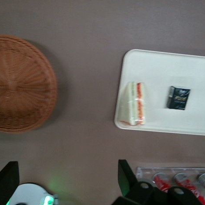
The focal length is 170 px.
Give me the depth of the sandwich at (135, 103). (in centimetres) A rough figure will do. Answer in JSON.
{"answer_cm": 54}

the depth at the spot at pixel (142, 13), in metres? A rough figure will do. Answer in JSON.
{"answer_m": 0.51}

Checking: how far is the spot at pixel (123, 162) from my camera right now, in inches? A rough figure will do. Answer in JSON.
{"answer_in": 6}

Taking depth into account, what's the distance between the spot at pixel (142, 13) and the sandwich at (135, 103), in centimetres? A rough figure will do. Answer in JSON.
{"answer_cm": 27}

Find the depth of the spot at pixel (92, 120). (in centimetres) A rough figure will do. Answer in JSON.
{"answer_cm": 59}

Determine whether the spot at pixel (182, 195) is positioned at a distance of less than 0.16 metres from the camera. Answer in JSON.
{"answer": true}

